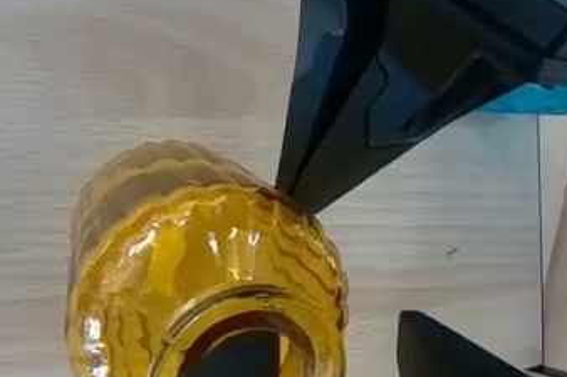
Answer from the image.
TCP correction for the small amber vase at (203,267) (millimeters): 29 left, 14 up
